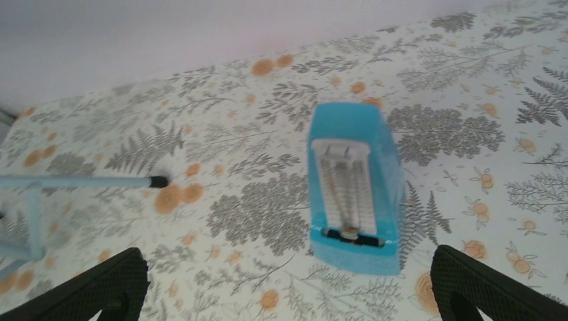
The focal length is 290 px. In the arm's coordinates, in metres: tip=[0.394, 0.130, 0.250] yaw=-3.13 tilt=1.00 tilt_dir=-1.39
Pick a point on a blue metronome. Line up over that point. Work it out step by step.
Blue metronome: at (356, 174)
Where the gripper would land: (355, 310)
Error right in the image ≈ 0.023 m
Error up in the image ≈ 0.065 m
Image right, in the arm's axes = (cos(yaw), sin(yaw)) = (cos(-3.13), sin(-3.13)) = (-1.000, -0.012)
Image up, in the arm's axes = (-sin(yaw), cos(yaw)) = (0.012, -1.000)
Move = error right × image right + error up × image up = 0.023 × (-1.000, -0.012) + 0.065 × (0.012, -1.000) = (-0.022, -0.065) m
New position = tip + move = (0.394, 0.130) + (-0.022, -0.065) = (0.372, 0.065) m
Length of the move = √((-0.022)² + (-0.065)²) = 0.069 m
Lined up before the move (within 0.02 m)? 0.069 ≥ 0.02, so no
